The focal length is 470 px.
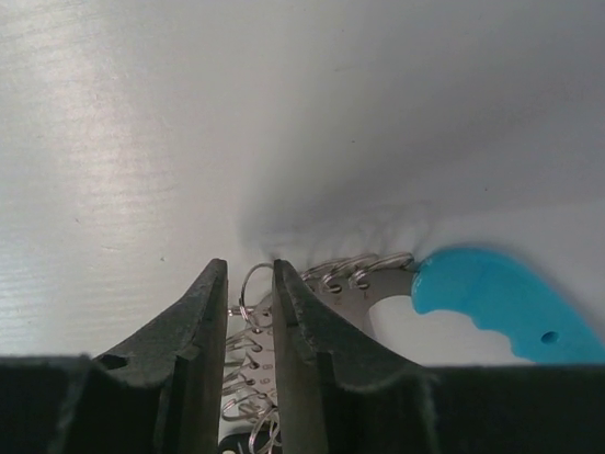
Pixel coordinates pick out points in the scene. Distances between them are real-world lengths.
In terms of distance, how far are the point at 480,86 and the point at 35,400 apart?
0.13m

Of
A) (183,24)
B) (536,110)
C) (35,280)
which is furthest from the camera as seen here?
(35,280)

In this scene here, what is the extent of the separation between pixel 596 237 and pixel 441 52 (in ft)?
0.29

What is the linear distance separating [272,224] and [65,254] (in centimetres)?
7.5

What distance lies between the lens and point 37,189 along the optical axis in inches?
5.70

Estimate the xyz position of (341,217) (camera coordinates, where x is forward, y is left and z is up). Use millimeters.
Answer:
(157, -12, 3)

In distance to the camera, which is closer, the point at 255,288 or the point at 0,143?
the point at 0,143

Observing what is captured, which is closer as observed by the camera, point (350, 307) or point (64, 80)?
point (64, 80)

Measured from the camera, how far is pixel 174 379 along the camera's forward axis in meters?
0.06

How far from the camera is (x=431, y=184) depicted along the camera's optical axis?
0.15 meters

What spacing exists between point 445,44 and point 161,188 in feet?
0.30

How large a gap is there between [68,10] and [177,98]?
0.116 ft

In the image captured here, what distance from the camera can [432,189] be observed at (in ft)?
0.50

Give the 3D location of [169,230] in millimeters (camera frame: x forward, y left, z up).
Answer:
(157, 46, -1)

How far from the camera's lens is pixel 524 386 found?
1.38 inches

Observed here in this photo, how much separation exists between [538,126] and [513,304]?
68mm

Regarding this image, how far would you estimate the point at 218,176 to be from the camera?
0.15m

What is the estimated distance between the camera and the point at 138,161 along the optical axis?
0.463ft

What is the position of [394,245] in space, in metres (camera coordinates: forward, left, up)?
(0.165, -0.031, -0.006)

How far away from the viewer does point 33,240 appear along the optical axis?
0.16 m

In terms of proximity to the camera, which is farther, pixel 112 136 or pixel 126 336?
pixel 126 336

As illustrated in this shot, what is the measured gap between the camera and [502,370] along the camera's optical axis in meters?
0.04

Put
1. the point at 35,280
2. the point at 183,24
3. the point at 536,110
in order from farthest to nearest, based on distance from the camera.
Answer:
the point at 35,280 → the point at 536,110 → the point at 183,24
